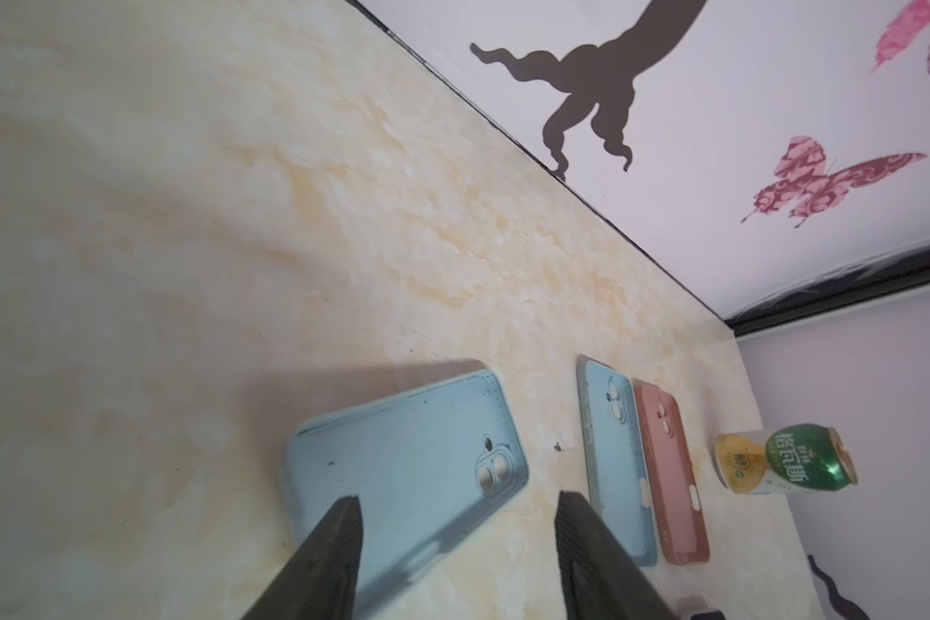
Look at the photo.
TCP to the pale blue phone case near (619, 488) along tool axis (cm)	15.2
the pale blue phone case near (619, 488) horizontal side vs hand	right
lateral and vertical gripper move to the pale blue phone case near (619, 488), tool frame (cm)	right 13.8, down 18.1
